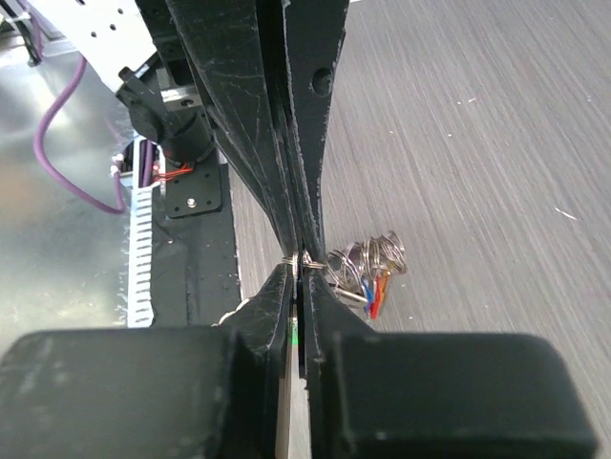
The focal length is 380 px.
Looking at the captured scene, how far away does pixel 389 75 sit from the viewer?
524mm

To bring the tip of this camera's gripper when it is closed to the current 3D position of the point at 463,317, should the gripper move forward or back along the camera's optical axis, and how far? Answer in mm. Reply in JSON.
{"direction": "forward", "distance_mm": 230}

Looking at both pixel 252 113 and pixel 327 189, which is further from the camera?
pixel 327 189

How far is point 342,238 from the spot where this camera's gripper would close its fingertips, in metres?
0.282

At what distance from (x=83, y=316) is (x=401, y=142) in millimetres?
430

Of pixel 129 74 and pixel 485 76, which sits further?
pixel 485 76

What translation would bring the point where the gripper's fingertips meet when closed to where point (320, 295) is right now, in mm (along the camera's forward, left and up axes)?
(-44, -7, -1)

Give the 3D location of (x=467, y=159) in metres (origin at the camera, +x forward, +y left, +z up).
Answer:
(0.456, -0.196, 0.086)

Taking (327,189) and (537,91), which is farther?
(537,91)

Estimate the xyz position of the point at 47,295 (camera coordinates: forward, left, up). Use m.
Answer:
(0.432, 0.303, -0.077)

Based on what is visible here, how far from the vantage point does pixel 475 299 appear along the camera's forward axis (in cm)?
38.5

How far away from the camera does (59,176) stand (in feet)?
1.070

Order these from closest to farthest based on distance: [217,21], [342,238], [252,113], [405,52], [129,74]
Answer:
[217,21] < [252,113] < [129,74] < [342,238] < [405,52]

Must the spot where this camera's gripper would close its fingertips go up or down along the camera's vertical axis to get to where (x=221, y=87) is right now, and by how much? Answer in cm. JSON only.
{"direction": "up", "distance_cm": 6.1}

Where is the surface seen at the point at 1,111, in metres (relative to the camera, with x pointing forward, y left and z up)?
(0.565, 0.467, 0.180)

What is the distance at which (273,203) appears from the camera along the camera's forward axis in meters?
0.143

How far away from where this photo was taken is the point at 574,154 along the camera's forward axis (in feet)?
1.458

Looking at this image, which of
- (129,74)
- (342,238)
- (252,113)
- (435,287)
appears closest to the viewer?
(252,113)

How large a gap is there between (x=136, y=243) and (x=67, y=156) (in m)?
0.188

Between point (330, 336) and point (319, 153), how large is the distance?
79mm

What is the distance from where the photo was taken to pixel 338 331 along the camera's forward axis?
0.264ft

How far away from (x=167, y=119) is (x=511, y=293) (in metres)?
0.397

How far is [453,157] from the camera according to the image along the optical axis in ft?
1.505

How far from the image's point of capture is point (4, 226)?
477 millimetres

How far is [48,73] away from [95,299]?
1.338ft

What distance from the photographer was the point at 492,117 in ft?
1.566

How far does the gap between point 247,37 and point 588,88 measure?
21.80 inches
